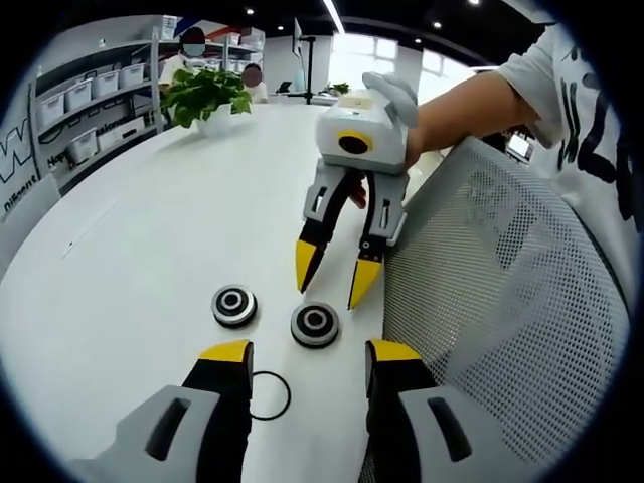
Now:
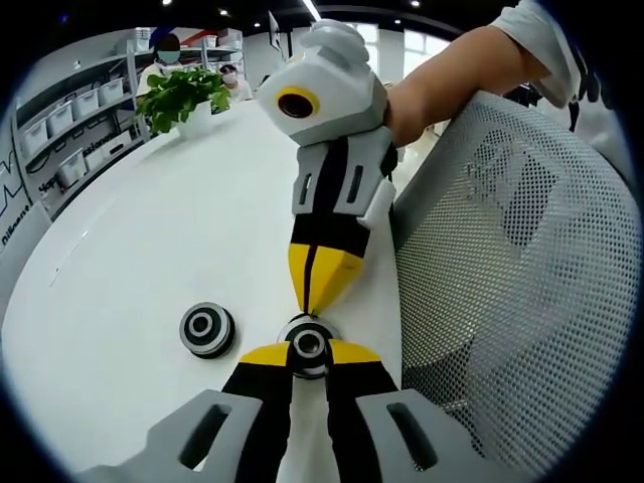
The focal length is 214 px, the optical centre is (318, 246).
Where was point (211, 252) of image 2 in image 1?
[237, 243]
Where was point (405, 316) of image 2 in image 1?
[396, 310]
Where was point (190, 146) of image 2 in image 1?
[210, 144]
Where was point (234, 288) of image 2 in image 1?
[258, 274]
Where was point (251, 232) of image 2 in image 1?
[272, 230]
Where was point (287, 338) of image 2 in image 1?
[303, 314]
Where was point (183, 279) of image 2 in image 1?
[211, 264]
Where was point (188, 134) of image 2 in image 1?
[208, 132]
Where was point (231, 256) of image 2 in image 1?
[255, 248]
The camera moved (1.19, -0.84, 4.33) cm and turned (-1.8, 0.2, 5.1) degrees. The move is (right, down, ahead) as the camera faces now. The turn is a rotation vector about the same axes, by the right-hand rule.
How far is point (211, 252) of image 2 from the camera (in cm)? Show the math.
Match in image 1: (237, 243)
Lens distortion: too large to triangulate
Depth by eye ≈ 20.7 cm
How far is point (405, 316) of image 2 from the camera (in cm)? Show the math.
Match in image 1: (396, 310)
Lens distortion: too large to triangulate
Depth by eye ≈ 18.1 cm
